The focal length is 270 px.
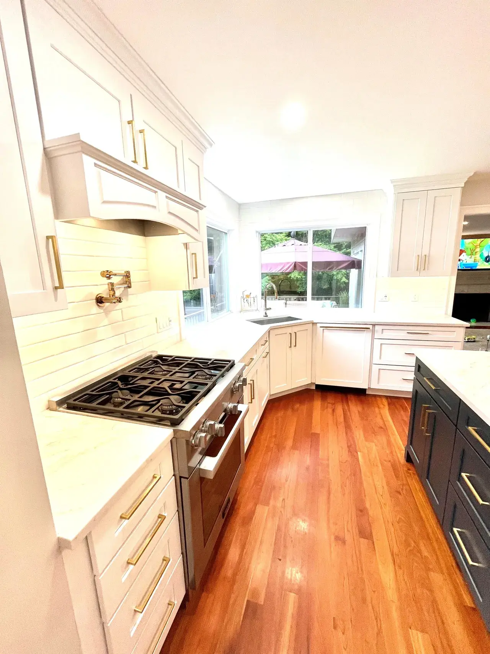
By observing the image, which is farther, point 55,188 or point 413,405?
point 413,405

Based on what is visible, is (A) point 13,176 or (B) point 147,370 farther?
(B) point 147,370

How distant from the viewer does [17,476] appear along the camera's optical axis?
0.50 metres

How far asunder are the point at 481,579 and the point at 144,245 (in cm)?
231

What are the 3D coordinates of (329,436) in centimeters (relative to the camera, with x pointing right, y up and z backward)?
(77, -99, -244)

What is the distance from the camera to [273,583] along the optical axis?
4.25ft

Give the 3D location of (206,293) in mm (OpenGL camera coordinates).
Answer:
(-419, 362, -2934)

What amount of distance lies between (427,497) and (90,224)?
2.51 meters

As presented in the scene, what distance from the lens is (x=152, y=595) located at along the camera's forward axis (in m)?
0.90

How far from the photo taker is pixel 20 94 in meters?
0.76

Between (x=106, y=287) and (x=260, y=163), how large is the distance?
1789mm

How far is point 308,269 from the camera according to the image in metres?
3.79

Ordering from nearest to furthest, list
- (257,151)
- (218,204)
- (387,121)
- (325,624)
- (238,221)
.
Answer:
1. (325,624)
2. (387,121)
3. (257,151)
4. (218,204)
5. (238,221)

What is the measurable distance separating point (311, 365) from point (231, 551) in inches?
86.3

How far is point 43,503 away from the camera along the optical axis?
55 centimetres

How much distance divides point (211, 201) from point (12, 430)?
9.17 ft

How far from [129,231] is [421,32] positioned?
5.30ft

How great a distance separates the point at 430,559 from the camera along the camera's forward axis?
4.57ft

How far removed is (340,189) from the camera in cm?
323

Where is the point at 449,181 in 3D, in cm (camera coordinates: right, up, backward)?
(208, 148, -274)

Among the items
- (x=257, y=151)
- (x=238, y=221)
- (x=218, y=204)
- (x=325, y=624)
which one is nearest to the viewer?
(x=325, y=624)

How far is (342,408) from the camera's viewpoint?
2951 mm

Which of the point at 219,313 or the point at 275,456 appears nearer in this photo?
the point at 275,456
